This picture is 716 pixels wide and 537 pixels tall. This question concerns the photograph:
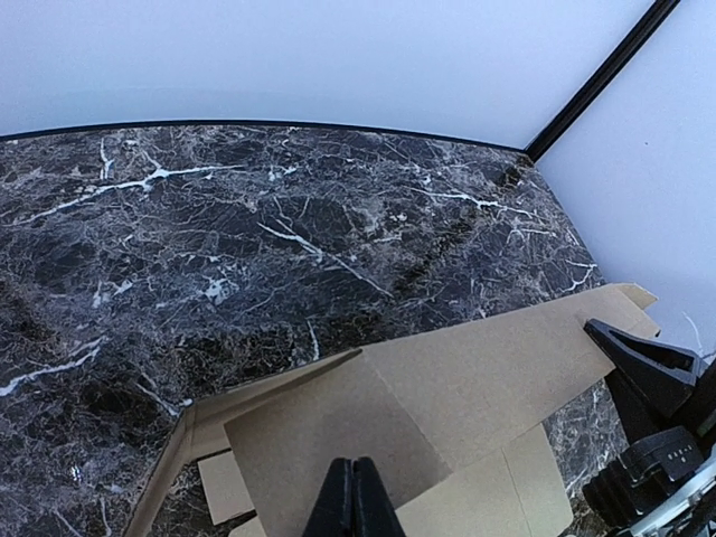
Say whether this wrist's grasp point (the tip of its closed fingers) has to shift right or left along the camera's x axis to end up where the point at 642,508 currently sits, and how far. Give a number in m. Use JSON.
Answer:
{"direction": "right", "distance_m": 0.095}

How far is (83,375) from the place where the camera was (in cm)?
26.4

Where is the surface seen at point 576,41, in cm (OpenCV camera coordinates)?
(43.2, -43.1, 54.7)

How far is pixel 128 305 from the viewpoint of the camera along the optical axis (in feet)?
1.020

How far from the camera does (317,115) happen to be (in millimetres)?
554

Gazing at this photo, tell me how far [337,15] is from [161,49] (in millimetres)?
221

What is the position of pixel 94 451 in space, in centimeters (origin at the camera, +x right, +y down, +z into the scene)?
(-20.4, 14.6, 23.8)

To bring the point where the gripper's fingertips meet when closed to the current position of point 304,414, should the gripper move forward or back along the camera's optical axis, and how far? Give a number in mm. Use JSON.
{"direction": "forward", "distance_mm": 38}

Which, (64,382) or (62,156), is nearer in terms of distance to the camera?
(64,382)

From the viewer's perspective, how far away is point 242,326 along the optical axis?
34.6cm

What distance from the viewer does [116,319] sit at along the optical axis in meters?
0.301

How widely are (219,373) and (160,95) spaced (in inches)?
14.03

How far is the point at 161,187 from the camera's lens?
38.6cm

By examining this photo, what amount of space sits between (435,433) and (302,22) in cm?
47.1

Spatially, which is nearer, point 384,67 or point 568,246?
point 384,67

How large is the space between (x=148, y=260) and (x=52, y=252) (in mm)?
105

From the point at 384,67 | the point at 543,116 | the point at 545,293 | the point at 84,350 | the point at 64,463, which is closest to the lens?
the point at 64,463

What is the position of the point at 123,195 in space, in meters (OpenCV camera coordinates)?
(-0.244, -0.081, 0.363)

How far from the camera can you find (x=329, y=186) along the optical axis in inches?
19.03

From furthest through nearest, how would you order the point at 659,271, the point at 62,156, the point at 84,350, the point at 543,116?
the point at 543,116, the point at 659,271, the point at 62,156, the point at 84,350

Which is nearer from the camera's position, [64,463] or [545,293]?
[64,463]

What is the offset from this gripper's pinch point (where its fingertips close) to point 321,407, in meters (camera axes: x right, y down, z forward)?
(-0.012, -0.005, 0.040)

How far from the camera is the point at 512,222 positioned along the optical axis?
607 mm

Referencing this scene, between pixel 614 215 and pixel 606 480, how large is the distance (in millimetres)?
782

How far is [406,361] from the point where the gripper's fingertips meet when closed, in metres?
0.059

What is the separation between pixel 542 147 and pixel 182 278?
2.702ft

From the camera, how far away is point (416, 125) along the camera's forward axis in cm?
64.5
